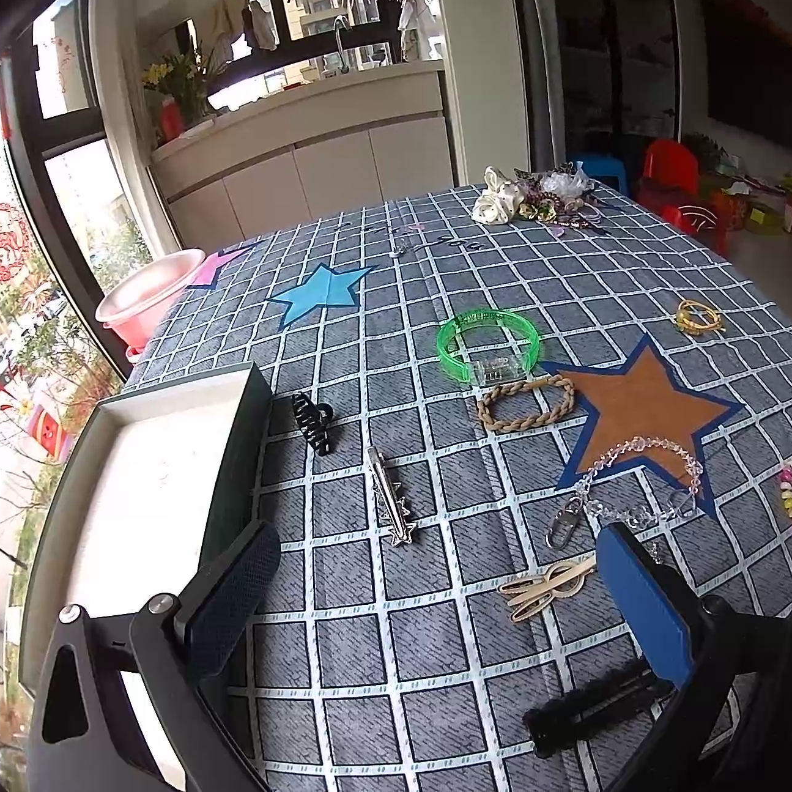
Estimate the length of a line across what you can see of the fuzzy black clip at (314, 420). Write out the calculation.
Real size ≈ 4.0 cm
Edges: (307, 396), (326, 454)
Size in pixels = √((326 - 307)² + (454 - 396)²) = 61 px
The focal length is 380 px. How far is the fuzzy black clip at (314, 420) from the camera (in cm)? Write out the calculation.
Depth = focal length × real size / size in pixels = 380 × 4.0 / 61 = 24.9 cm
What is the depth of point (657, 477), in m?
0.195
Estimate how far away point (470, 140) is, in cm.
109.0
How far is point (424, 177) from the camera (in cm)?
126.6
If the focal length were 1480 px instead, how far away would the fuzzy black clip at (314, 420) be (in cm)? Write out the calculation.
Depth = focal length × real size / size in pixels = 1480 × 4.0 / 61 = 97.0 cm
